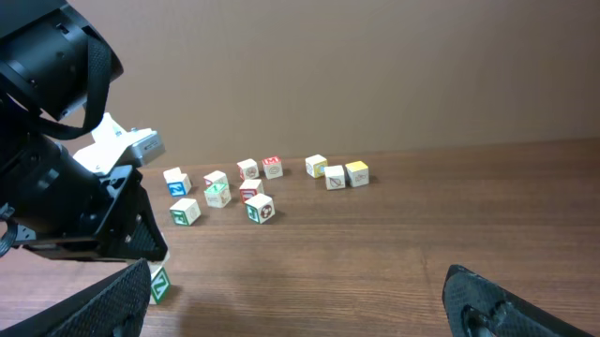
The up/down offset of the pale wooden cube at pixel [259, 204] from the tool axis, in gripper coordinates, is 16.1 cm down.
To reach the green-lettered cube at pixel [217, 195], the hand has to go left.
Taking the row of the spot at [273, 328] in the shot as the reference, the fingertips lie above it.
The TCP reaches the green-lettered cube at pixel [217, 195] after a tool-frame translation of 13.1 cm to the left, 17.5 cm down and 35.8 cm forward.
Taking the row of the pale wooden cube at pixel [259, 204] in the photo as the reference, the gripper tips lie below it.
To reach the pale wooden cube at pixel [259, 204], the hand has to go left.
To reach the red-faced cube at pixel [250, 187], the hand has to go left.
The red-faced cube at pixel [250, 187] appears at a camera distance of 48.9 cm.
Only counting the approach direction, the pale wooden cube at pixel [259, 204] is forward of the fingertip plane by 30.8 cm.
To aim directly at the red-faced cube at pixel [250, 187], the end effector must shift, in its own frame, down.
